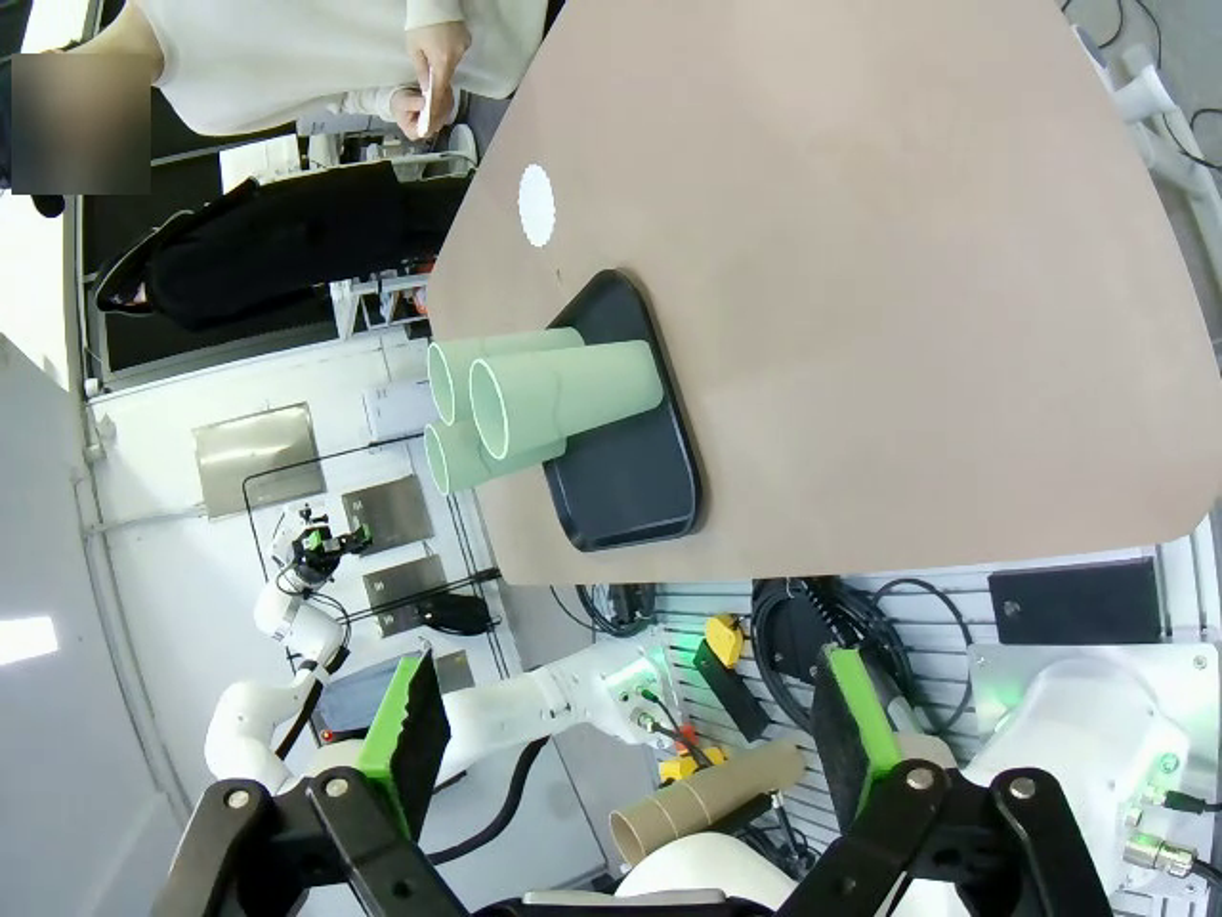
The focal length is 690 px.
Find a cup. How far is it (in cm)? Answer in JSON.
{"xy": [531, 400], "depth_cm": 54.7}
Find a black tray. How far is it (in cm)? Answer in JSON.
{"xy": [625, 482], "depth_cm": 73.4}
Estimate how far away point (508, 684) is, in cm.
103.9
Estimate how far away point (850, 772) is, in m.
0.110
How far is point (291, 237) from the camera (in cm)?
216.2
